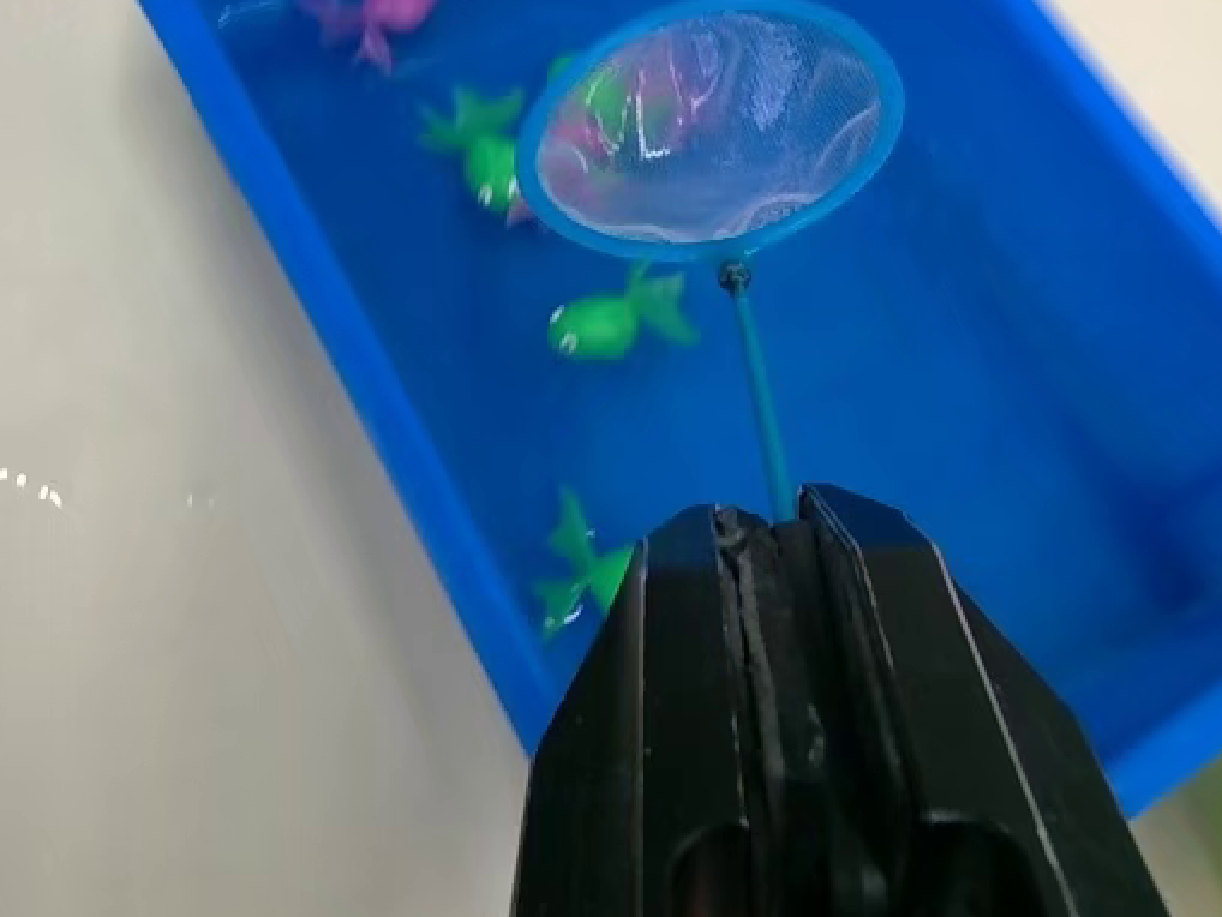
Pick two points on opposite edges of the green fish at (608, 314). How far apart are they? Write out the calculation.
Real size: about 3.7 cm
Edge pixels: (549, 327), (678, 300)
Apparent size = sqrt((678 - 549)^2 + (327 - 300)^2) = 132 px
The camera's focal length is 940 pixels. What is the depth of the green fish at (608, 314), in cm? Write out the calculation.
Distance = focal length * real size / apparent size = 940 * 3.7 / 132 = 26.3 cm
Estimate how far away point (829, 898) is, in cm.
6.1
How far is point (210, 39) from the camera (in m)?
0.211
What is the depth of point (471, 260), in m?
0.268
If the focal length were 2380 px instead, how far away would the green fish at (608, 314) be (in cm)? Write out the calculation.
Distance = focal length * real size / apparent size = 2380 * 3.7 / 132 = 66.7 cm
